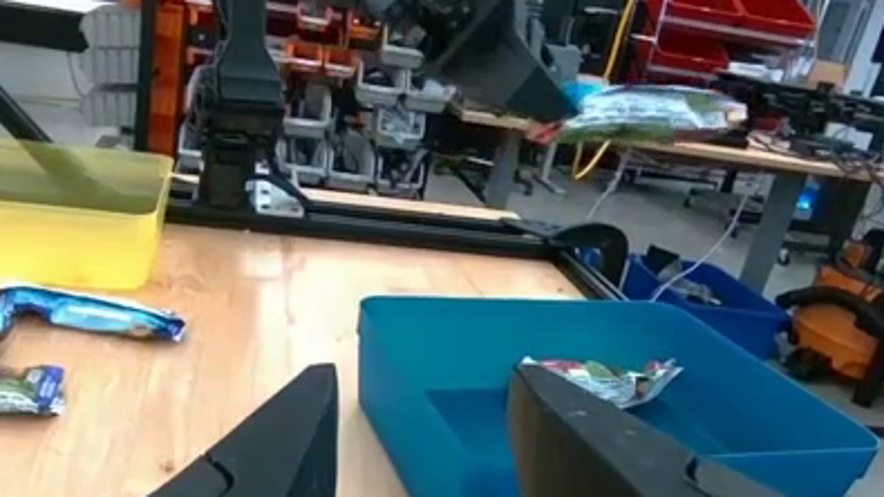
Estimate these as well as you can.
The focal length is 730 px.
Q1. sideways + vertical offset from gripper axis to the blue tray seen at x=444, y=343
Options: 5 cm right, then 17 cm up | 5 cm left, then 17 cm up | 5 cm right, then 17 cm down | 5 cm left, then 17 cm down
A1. 5 cm right, then 17 cm down

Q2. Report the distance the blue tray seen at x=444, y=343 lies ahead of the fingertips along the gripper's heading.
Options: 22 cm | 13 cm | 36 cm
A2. 36 cm

